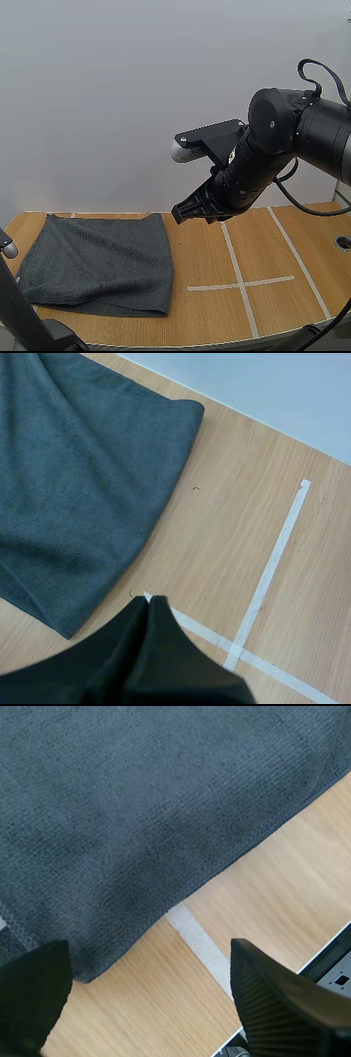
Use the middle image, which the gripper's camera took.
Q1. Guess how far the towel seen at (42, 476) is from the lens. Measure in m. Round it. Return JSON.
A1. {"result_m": 0.36}

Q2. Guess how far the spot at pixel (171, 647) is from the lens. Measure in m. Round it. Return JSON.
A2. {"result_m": 0.08}

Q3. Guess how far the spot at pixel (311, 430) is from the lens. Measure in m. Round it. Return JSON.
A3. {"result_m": 0.40}

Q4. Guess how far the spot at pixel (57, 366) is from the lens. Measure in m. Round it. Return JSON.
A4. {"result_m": 0.43}

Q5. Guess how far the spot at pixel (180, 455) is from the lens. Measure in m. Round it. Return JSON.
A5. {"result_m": 0.38}

